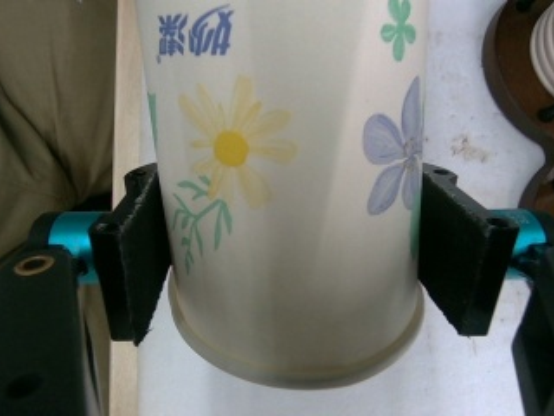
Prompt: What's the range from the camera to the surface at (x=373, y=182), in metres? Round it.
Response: 0.08

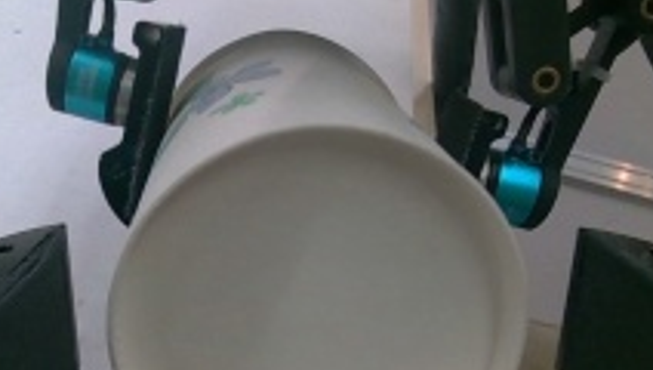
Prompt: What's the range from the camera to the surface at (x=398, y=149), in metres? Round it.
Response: 0.07

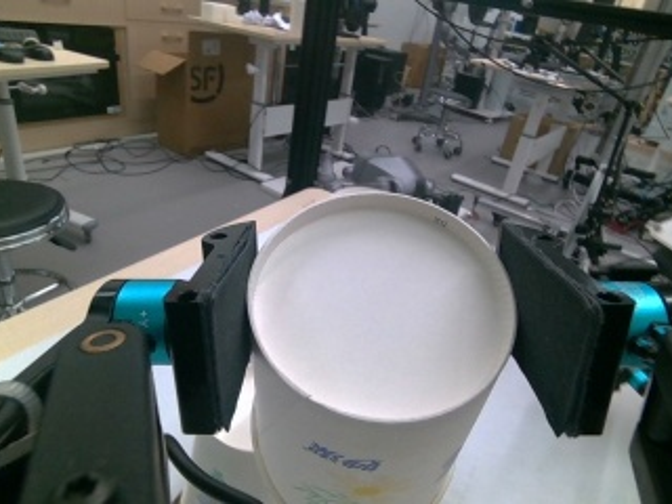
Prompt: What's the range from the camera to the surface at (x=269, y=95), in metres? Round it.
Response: 2.37

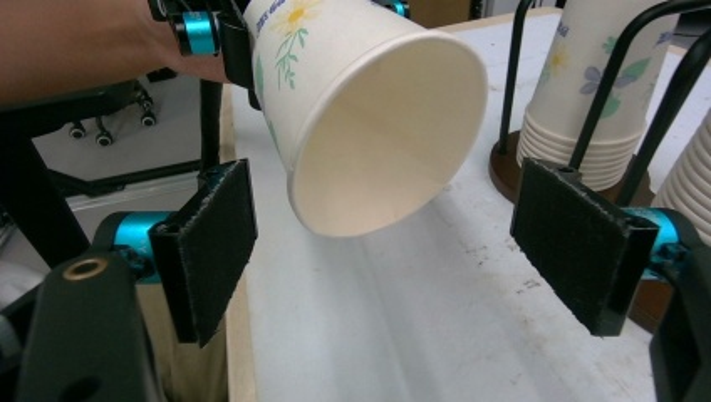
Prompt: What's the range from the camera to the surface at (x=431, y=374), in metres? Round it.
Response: 0.18

